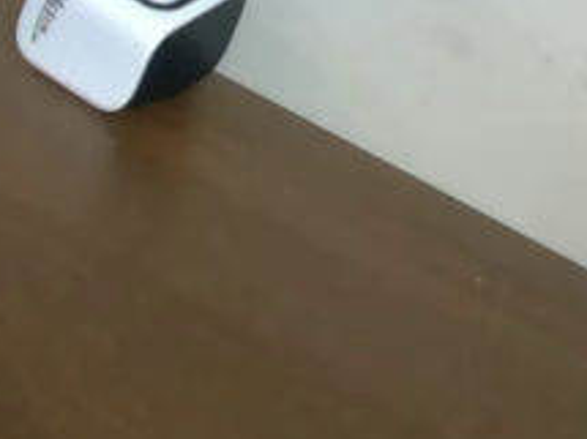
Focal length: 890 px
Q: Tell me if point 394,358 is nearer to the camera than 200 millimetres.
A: Nope
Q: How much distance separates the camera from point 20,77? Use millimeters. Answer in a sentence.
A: Measured from the camera, point 20,77 is 533 millimetres away.
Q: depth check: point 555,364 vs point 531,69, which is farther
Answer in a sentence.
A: As for point 555,364 and point 531,69, the farther away is point 531,69.
